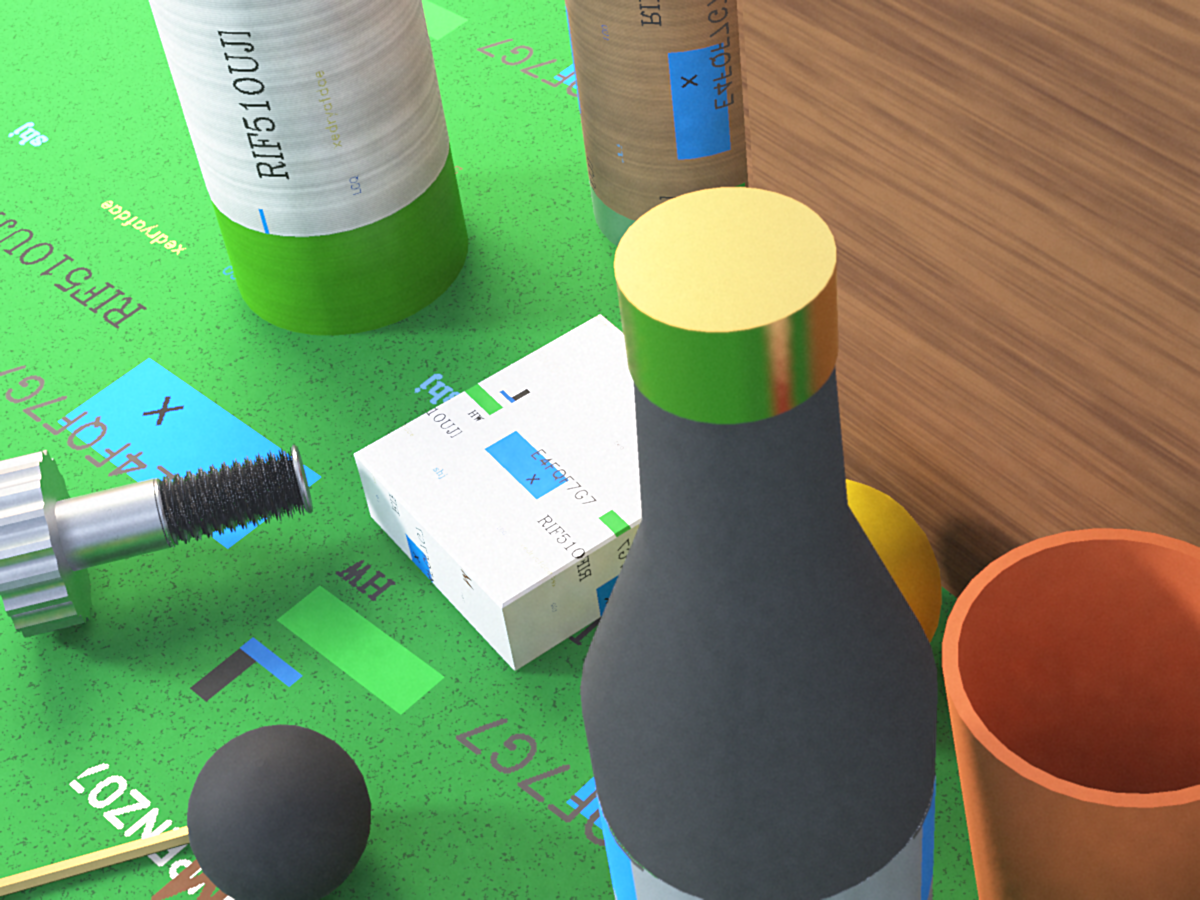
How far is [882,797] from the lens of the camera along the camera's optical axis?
0.319m

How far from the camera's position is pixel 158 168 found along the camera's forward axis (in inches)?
27.12

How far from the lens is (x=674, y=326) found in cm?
26.0

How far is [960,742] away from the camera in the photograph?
0.394 metres

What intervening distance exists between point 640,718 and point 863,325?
0.641 ft

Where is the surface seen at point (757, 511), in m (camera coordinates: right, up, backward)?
(0.022, -0.009, -0.283)

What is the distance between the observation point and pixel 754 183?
0.493 metres

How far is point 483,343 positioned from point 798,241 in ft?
1.130

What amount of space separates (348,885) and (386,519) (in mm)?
111

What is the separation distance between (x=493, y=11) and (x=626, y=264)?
488mm

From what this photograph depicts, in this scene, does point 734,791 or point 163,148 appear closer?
point 734,791

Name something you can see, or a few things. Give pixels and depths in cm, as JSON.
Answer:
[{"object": "ball", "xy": [279, 815], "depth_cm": 44.6}, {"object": "box", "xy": [520, 491], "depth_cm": 52.5}]

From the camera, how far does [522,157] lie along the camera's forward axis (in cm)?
67.2

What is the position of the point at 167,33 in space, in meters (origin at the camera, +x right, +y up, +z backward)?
(-0.121, 0.117, -0.556)

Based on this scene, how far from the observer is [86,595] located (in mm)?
544

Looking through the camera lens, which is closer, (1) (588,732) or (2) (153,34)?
(1) (588,732)

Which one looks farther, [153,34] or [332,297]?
[153,34]

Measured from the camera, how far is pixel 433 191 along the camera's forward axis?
1.979ft
